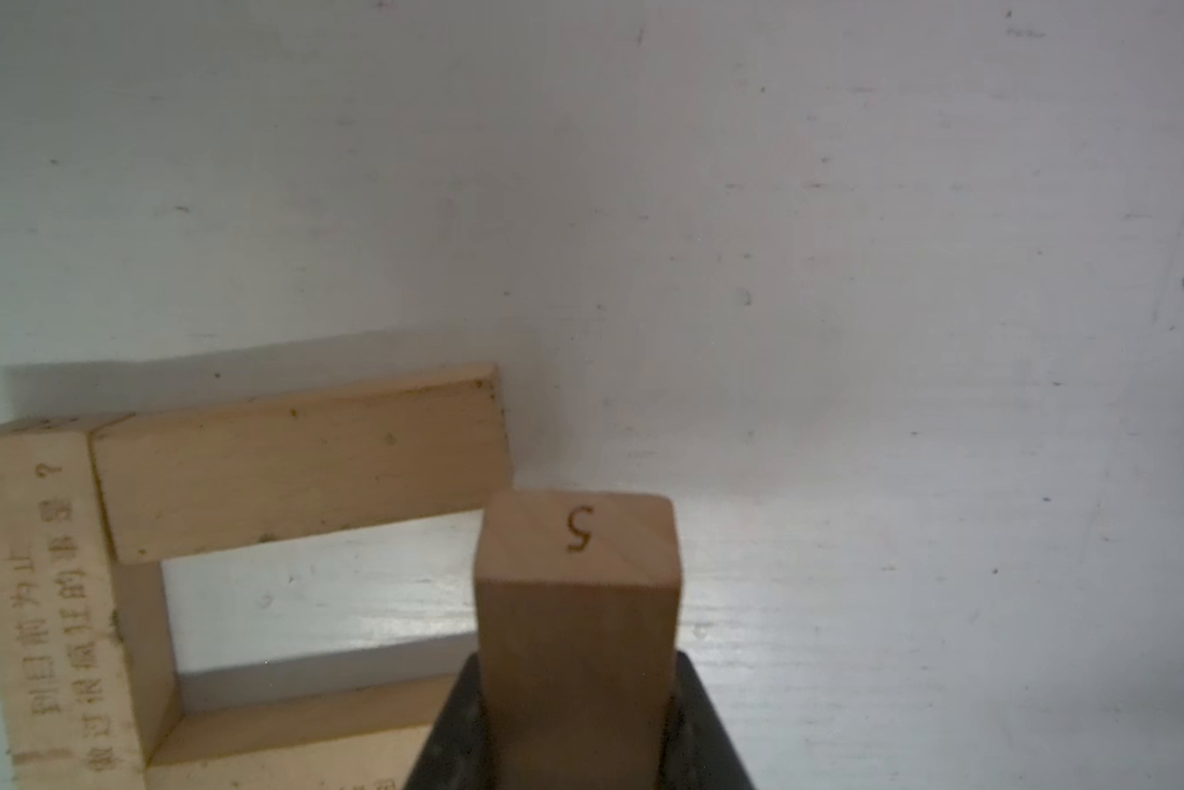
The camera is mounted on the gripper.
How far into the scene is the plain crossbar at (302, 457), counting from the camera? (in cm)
11 centimeters
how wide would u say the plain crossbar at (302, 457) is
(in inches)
1 inch
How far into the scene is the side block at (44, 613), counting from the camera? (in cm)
11 centimeters
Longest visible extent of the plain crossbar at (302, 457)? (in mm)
76 millimeters
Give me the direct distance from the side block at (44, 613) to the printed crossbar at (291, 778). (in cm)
6 centimeters
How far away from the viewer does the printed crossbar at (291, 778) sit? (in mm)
121 millimeters
